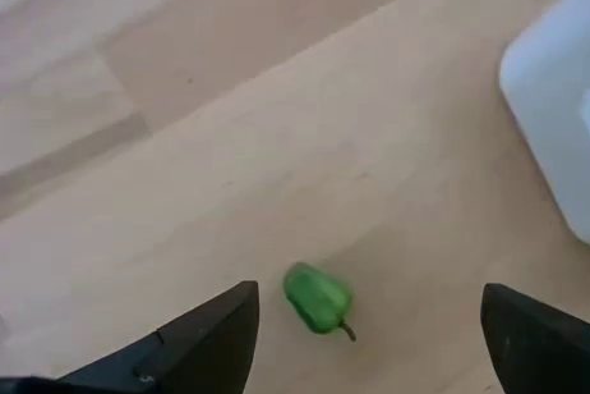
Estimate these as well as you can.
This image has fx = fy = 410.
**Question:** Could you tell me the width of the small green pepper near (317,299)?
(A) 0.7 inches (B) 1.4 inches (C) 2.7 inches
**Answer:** (B) 1.4 inches

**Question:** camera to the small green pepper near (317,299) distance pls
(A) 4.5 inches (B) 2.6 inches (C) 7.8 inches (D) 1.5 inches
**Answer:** (C) 7.8 inches

